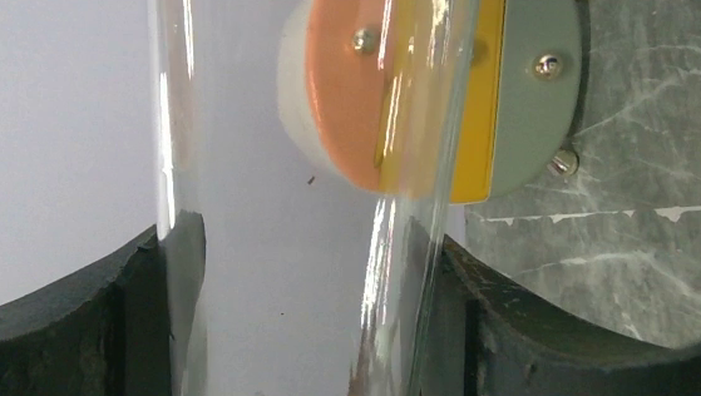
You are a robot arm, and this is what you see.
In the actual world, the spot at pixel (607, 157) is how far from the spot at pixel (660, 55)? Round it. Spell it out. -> Nine centimetres
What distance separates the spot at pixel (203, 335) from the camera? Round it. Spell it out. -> Eleven centimetres
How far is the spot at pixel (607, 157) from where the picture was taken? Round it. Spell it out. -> Forty-five centimetres
